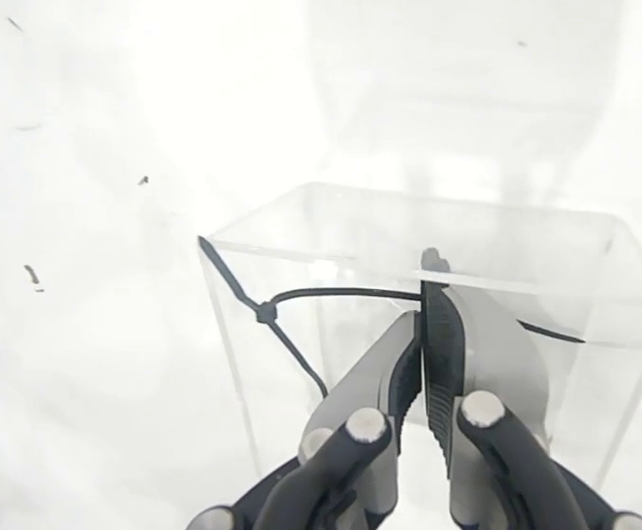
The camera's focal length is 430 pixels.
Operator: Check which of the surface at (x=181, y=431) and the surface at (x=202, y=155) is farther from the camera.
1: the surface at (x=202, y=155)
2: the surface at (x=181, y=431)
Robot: 2
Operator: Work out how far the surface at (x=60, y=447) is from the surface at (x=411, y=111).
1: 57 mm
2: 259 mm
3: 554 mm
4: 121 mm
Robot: 2
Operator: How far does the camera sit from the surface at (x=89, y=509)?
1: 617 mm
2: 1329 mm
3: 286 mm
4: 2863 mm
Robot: 3
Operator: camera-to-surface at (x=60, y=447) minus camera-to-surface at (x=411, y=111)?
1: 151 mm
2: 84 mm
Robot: 1
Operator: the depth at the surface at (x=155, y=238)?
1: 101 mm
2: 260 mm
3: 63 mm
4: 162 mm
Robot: 4
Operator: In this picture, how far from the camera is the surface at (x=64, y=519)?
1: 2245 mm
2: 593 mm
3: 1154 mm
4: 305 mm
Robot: 4
